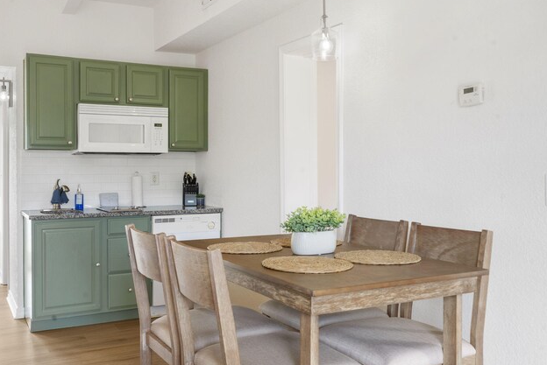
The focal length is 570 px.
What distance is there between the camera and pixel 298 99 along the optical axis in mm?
3951

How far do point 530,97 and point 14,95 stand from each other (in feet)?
13.1

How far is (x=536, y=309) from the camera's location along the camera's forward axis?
2278mm

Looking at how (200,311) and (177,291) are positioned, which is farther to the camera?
(200,311)

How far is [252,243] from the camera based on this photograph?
2669 millimetres

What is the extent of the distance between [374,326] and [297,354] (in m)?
0.41

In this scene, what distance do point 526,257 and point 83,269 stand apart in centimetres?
329

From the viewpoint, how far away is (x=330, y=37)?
2.75 metres

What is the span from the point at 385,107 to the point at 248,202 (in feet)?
5.61

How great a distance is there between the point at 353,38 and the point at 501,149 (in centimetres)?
120

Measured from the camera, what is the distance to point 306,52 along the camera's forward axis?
3.86 meters

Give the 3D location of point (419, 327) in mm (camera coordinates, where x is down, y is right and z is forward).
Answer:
(576, 578, 2260)

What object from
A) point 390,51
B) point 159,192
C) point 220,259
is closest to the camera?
point 220,259

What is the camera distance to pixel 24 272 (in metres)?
4.63

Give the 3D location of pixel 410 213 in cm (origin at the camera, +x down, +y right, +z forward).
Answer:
(15, 69, 288)

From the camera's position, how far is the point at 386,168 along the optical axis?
3033 millimetres

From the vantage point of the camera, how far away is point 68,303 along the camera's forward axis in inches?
173

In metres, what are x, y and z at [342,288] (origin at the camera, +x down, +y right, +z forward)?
(0.32, 0.21, 1.73)

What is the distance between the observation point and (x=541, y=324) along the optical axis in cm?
226

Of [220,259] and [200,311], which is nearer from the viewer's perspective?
[220,259]

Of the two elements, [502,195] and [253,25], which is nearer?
[502,195]

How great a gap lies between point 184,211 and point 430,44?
267 centimetres

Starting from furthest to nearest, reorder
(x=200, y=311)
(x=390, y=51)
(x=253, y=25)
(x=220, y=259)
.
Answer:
(x=253, y=25) > (x=390, y=51) > (x=200, y=311) > (x=220, y=259)
